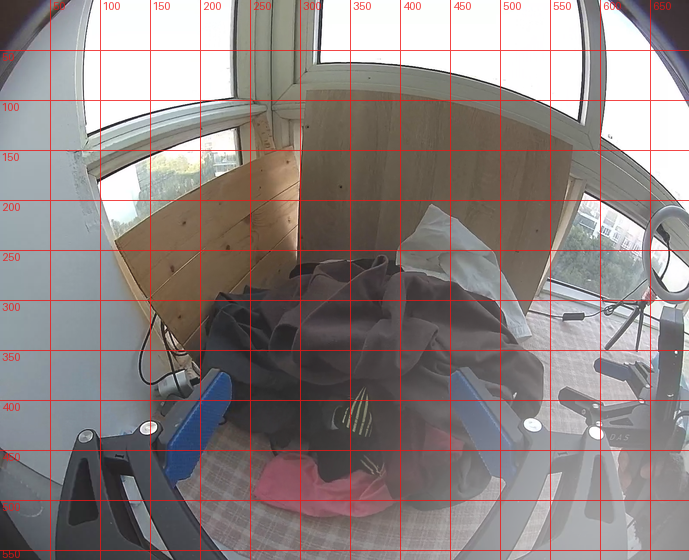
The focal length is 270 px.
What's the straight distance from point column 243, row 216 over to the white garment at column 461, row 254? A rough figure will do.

About 36 cm, straight-line.

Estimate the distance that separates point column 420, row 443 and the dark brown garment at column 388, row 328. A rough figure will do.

Looks like 12 cm.

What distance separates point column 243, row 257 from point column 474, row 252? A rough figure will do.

Around 38 cm.

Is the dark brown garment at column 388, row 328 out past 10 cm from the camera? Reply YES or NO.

YES

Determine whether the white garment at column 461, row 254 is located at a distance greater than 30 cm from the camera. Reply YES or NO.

YES

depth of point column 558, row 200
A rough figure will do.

About 36 cm from the camera.

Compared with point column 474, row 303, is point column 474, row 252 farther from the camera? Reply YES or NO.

YES

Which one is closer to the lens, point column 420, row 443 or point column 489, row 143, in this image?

Point column 420, row 443 is in front.

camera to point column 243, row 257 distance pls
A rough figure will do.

Estimated at 42 cm.

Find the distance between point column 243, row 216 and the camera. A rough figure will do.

Estimated at 41 cm.

